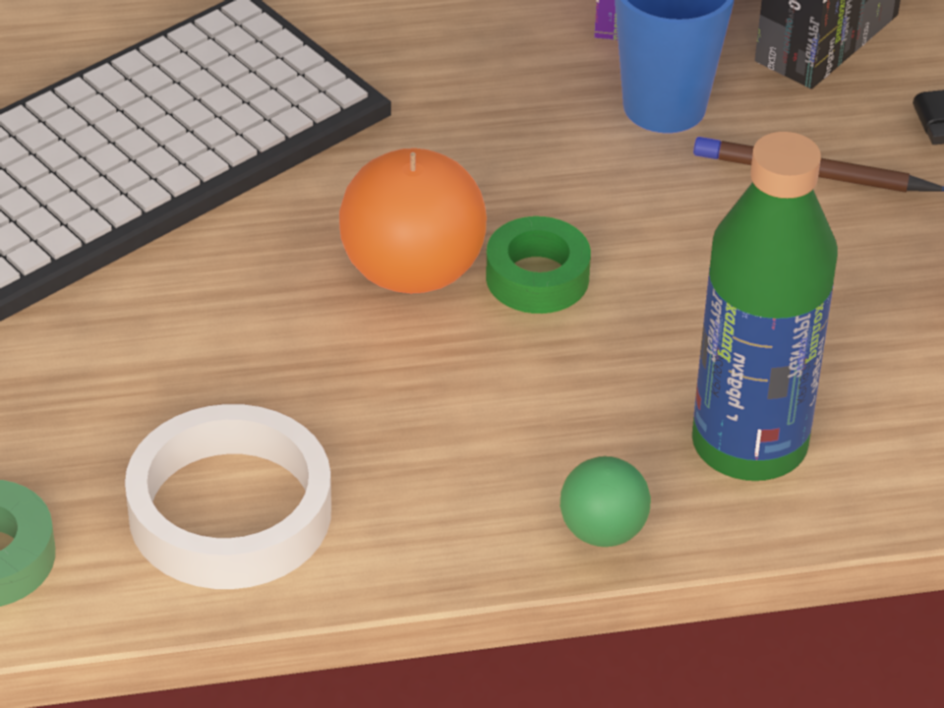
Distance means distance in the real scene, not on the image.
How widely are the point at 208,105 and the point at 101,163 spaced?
0.241 feet

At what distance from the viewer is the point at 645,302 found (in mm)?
1425

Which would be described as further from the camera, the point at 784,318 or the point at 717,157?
the point at 717,157

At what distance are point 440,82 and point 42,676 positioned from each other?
0.456 m

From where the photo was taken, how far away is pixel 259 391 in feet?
4.509

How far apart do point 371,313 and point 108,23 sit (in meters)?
0.283

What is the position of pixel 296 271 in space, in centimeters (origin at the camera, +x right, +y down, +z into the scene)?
(-9.1, -4.3, 143.7)

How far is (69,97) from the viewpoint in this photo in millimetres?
1507

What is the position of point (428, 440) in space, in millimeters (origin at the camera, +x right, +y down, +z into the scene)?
(-21, 42, 1353)

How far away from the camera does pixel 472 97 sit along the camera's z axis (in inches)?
60.61

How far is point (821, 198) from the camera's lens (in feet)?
4.871

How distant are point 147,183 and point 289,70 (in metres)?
0.119

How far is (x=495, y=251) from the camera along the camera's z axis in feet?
4.666

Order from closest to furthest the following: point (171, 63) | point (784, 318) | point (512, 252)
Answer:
point (784, 318), point (512, 252), point (171, 63)

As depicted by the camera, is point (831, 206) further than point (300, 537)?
Yes

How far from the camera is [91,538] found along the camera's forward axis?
51.33 inches

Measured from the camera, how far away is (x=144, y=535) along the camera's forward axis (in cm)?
128.4
